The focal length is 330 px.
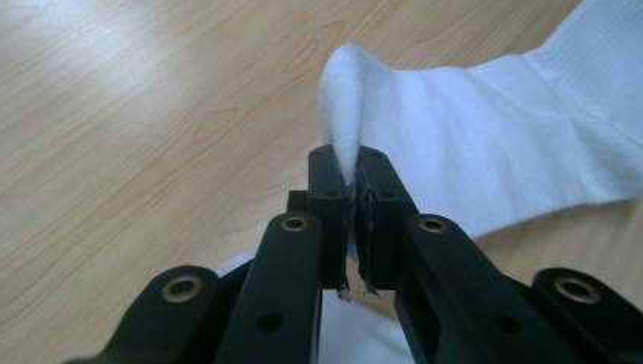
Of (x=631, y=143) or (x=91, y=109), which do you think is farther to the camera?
(x=91, y=109)

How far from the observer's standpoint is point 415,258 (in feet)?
0.232

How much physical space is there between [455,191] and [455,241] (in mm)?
69

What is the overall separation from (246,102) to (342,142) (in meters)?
0.101

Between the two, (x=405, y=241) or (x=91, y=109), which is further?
(x=91, y=109)

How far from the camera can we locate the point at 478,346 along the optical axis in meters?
0.048

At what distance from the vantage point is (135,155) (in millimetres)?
177

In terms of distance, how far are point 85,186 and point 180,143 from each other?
51mm

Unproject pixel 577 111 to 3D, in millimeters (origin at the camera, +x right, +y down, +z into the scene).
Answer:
(136, -38, 175)

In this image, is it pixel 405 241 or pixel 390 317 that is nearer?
pixel 405 241

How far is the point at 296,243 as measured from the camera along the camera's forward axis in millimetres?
70

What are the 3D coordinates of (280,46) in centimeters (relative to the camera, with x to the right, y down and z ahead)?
(-2.6, -8.7, 21.2)

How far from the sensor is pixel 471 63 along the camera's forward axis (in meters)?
0.210

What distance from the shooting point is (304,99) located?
0.194 meters

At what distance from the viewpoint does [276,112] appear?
0.190 m

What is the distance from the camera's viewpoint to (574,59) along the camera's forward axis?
0.605 feet

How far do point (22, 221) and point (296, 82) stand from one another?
159 millimetres

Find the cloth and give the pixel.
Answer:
(458, 143)
